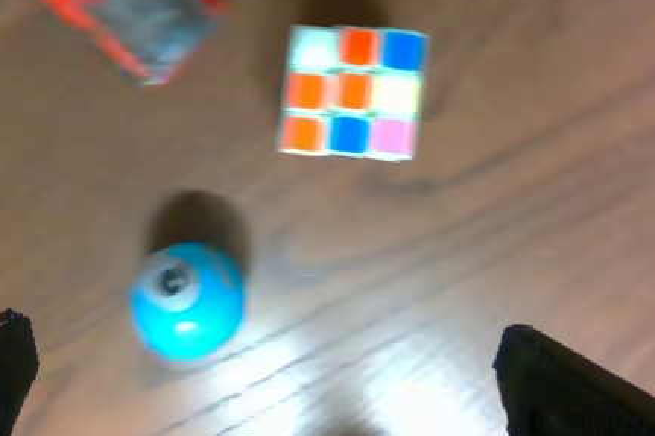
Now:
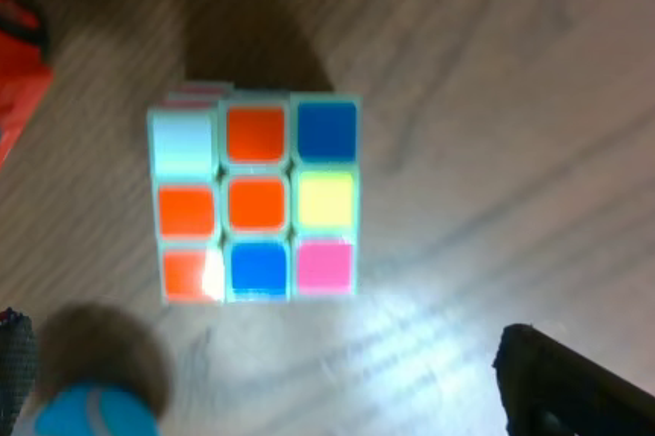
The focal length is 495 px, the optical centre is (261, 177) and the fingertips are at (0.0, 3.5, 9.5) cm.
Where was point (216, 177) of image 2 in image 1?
[330, 72]
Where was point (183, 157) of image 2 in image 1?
[312, 56]
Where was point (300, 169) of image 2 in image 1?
[384, 72]
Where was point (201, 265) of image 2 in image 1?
[314, 127]
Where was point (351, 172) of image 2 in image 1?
[416, 78]
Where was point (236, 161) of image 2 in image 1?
[344, 63]
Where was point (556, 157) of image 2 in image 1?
[549, 119]
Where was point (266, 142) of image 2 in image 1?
[365, 53]
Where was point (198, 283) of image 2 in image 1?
[309, 139]
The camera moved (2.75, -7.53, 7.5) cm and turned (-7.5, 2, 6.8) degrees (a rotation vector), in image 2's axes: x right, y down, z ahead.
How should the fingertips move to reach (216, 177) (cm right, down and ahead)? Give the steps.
Match in image 1: (330, 72)
Lens distortion: small
With the camera's turn undone = (330, 72) rotated by (7.5, -2, -6.8) degrees = (298, -4)
Shift in y = -4 - 177 = -181 px
Pixels from centre = -4 - 177 = -181 px
Depth = (focal length · move down - pixels from centre · move ahead) / shift = (495 · (-7.53) - (-181) · 7.5) / (-181) = (-3727.35 - (-1357.5)) / (-181) = -2369.85 / (-181) = 13.1 cm
Right of the camera = (x - centre x) · depth / focal length = (216 - 261) · 13.1 / 495 = -1.2 cm
Down from the camera = (y - centre y) · depth / focal length = (177 - 177) · 13.1 / 495 = 0.0 cm
Offset = (right, down, depth) - fingertips = (-1.2, 0.0, 13.1) - (0.0, 3.5, 9.5) = (-1.2, -3.5, 3.6) cm
Would closing now pinch that exact spot? no
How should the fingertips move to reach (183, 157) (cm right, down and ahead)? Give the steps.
Match in image 1: (312, 56)
Lens distortion: small
With the camera's turn undone = (312, 56) rotated by (7.5, -2, -6.8) degrees = (277, -19)
Shift in y = -19 - 157 = -176 px
Pixels from centre = -19 - 177 = -196 px
Depth = (focal length · move down - pixels from centre · move ahead) / shift = (495 · (-7.53) - (-196) · 7.5) / (-176) = (-3727.35 - (-1470)) / (-176) = -2257.35 / (-176) = 12.8 cm
Right of the camera = (x - centre x) · depth / focal length = (183 - 261) · 12.8 / 495 = -2.0 cm
Down from the camera = (y - centre y) · depth / focal length = (157 - 177) · 12.8 / 495 = -0.5 cm
Offset = (right, down, depth) - fingertips = (-2.0, -0.5, 12.8) - (0.0, 3.5, 9.5) = (-2.0, -4.0, 3.3) cm
Would closing now pinch that exact spot? no
